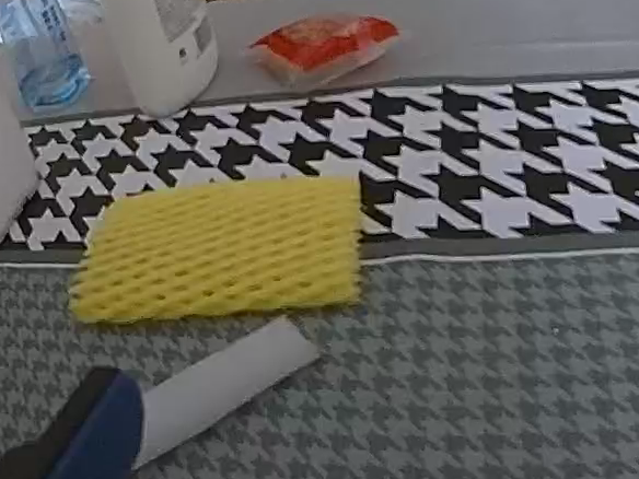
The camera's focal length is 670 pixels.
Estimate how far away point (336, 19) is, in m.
0.37
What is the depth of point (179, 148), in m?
0.33
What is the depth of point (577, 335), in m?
0.21
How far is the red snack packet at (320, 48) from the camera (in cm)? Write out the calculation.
Actual size ≈ 7.4 cm
Edges: (267, 69), (389, 21)
Size in pixels = √((389 - 267)² + (69 - 21)²) = 131 px
Distance = focal length · actual size / size in pixels = 670 · 7.4 / 131 = 37.8 cm
